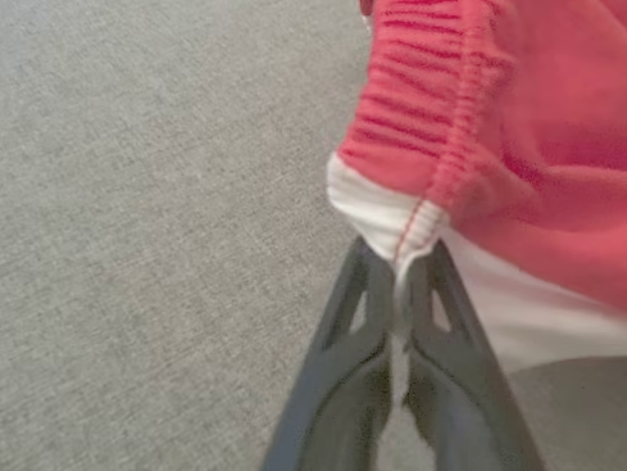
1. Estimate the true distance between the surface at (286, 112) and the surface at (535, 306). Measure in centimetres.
12.9
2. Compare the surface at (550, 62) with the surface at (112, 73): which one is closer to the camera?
surface at (550, 62)
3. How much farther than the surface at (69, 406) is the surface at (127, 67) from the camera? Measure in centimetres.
8.0
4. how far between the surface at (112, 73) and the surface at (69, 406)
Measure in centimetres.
12.7
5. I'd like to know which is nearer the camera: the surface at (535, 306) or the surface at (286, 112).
surface at (535, 306)
